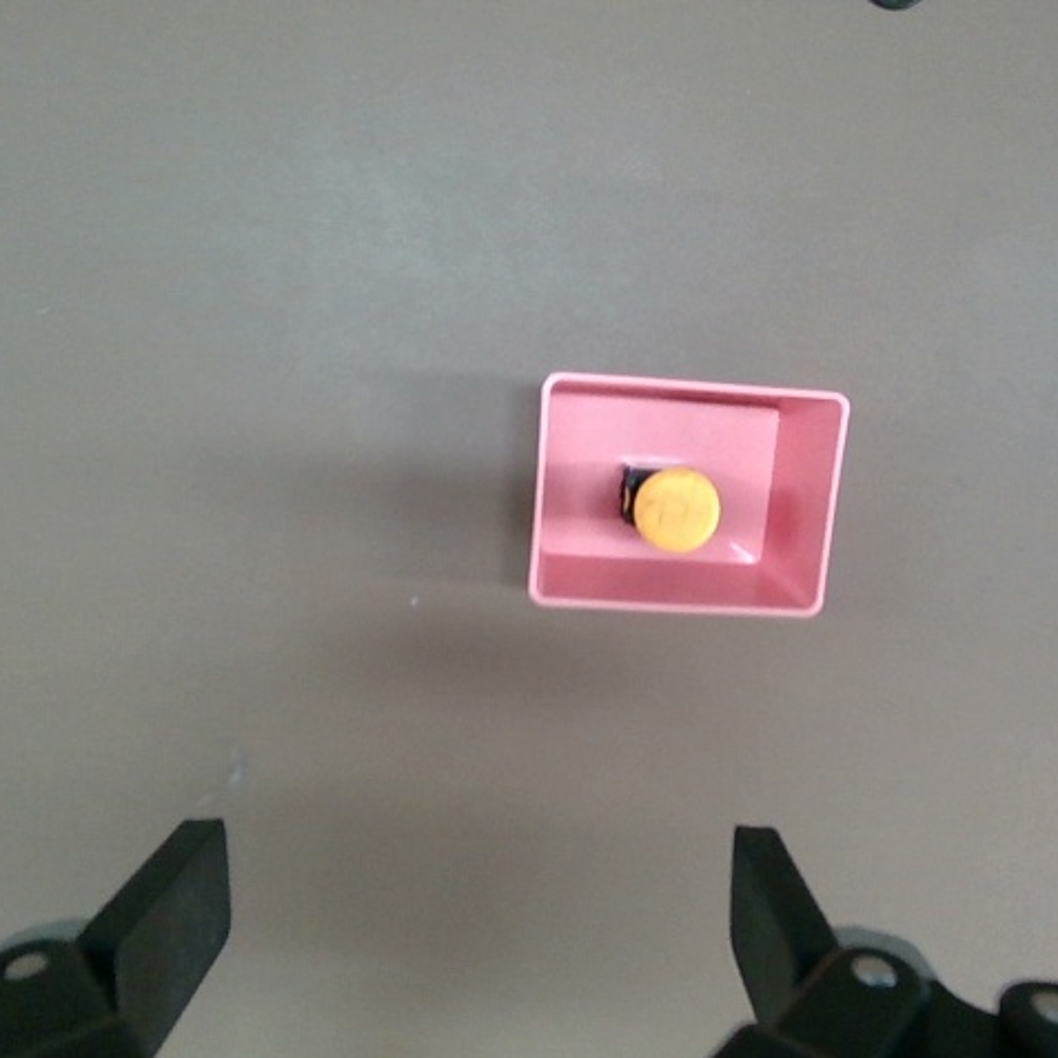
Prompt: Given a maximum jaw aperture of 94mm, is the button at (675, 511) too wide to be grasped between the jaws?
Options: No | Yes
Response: No

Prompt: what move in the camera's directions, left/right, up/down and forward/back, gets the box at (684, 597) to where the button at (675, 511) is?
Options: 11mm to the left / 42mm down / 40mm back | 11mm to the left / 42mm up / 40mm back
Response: 11mm to the left / 42mm up / 40mm back

